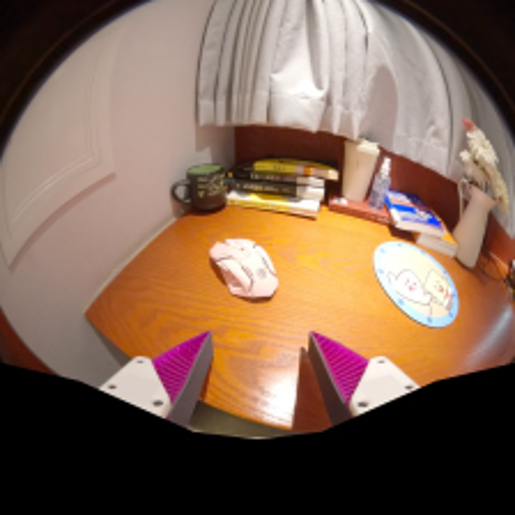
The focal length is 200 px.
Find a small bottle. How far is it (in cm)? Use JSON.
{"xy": [382, 182], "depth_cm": 37.5}
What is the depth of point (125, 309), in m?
0.234
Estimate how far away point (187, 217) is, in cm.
42.8
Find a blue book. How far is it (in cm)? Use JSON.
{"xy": [408, 212], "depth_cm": 37.3}
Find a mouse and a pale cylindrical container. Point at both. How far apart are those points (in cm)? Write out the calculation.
Mouse: pixel (247, 270), depth ≈ 25.1 cm
Pale cylindrical container: pixel (359, 157), depth ≈ 37.4 cm
Gap in the image plane ≈ 34.5 cm
Depth gap = 37.4 - 25.1 = 12.3 cm
Distance = √(gap in the image plane² + depth gap²) = √(34.5² + 12.3²) = 36.6 cm
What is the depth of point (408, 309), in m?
0.230
